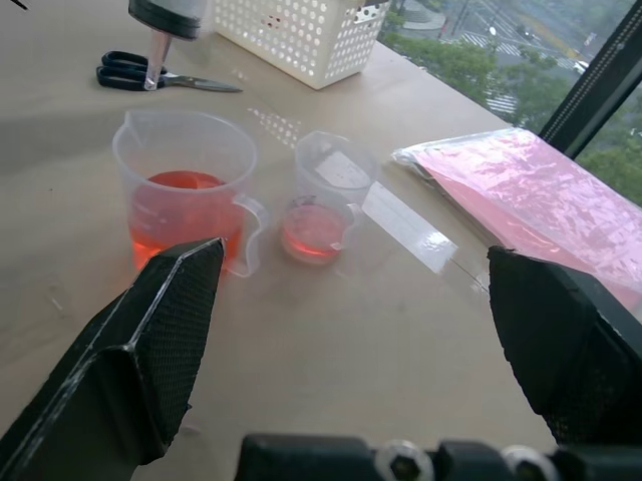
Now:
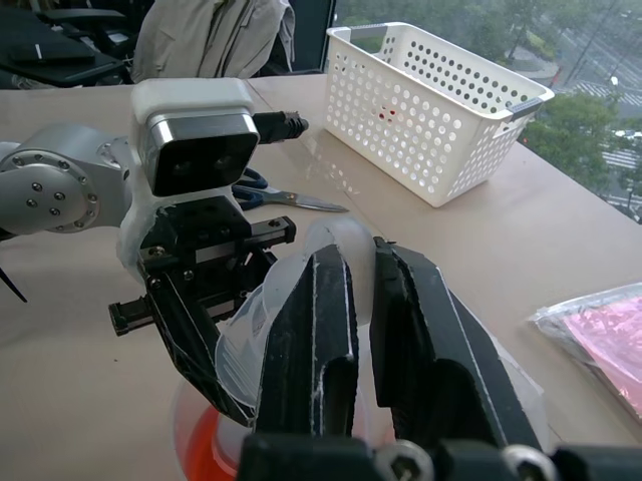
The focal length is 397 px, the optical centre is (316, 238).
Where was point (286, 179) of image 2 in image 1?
[188, 69]
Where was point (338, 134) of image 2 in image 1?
[235, 40]
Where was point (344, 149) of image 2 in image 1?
[241, 52]
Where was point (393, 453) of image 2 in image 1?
on the gripper
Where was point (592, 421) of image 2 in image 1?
[428, 214]
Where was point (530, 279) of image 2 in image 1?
[392, 136]
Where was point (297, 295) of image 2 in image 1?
on the gripper
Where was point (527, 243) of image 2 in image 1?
[392, 115]
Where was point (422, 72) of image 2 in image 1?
out of view
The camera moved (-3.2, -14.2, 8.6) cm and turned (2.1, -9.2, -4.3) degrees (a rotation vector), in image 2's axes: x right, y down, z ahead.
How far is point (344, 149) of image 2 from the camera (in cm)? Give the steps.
Match in image 1: (241, 52)
Lens distortion: small
Corrected for the turn = (241, 52) rotated by (-2.1, 9.2, 4.3) degrees = (319, 69)
Disparity in y = 69 − 149 = -80 px
Pixels from centre = 69 − 238 = -169 px
Depth = (focal length × move down − pixels from centre × move ahead) / disparity = (397 × (-14.2) − (-169) × 8.6) / (-80) = (-5637.4 − (-1453.4)) / (-80) = -4184 / (-80) = 52.3 cm
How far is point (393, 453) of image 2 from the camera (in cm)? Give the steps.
Match in image 1: it moves with the camera, so can't triangulate
Depth by eye ≈ 5.2 cm
